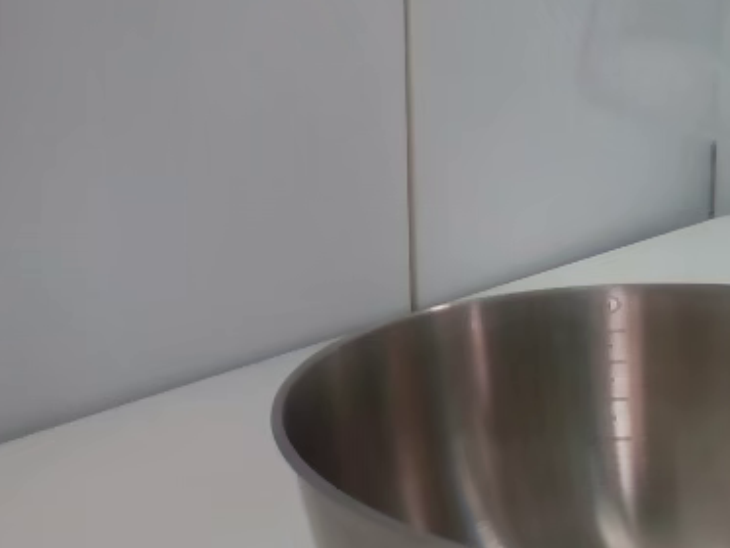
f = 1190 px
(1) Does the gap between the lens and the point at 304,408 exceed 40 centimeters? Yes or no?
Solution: no
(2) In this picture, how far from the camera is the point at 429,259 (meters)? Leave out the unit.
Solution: 0.727
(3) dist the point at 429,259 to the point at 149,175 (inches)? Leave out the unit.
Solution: 8.5
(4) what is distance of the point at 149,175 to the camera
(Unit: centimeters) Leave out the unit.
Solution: 56.8
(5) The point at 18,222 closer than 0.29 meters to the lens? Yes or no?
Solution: no
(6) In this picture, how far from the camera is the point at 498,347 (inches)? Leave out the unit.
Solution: 14.7
